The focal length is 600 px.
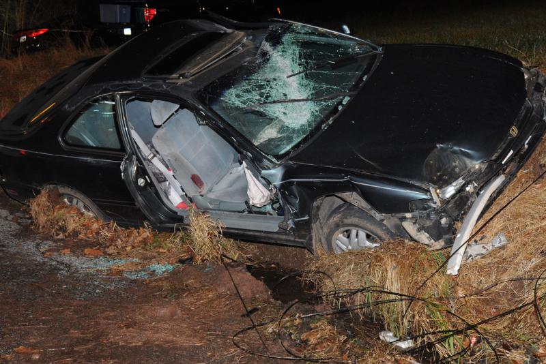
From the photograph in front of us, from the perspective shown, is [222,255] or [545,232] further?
[222,255]

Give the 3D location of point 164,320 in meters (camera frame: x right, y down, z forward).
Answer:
(-0.78, 0.99, 4.29)

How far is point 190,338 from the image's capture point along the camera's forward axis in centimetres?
403

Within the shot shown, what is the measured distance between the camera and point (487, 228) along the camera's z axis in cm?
420

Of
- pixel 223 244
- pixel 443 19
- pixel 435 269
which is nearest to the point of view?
pixel 435 269

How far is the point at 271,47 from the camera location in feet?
17.1

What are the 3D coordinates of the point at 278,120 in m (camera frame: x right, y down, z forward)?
(0.04, -0.46, 4.55)

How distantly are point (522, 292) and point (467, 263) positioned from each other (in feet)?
1.25

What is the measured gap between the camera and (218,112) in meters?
4.51

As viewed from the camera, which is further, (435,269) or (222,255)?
(222,255)

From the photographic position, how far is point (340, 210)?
4.22 metres

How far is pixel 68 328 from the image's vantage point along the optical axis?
166 inches

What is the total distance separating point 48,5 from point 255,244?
39.7ft

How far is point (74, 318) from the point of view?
435cm

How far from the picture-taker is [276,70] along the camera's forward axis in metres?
4.95

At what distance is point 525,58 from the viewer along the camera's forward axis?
6.82m

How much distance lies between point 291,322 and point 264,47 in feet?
7.93

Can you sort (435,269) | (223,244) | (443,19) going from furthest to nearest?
(443,19) → (223,244) → (435,269)

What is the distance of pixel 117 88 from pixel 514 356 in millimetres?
3518

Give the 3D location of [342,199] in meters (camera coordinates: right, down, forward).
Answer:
(0.48, 0.12, 4.13)

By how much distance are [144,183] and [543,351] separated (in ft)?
10.5

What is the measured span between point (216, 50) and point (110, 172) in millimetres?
1359
